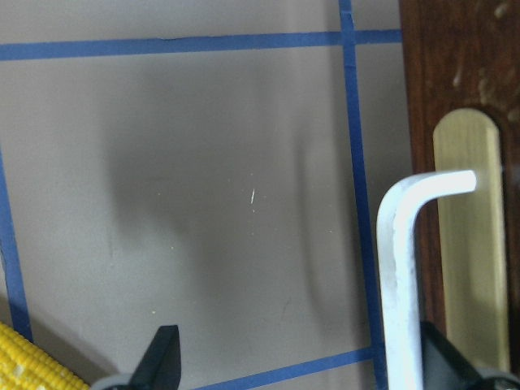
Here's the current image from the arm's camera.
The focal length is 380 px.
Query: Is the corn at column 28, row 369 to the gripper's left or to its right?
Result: Left.
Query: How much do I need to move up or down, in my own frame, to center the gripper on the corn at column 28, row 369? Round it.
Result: Down 4 centimetres.
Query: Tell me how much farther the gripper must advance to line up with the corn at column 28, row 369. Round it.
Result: Roughly 4 centimetres.
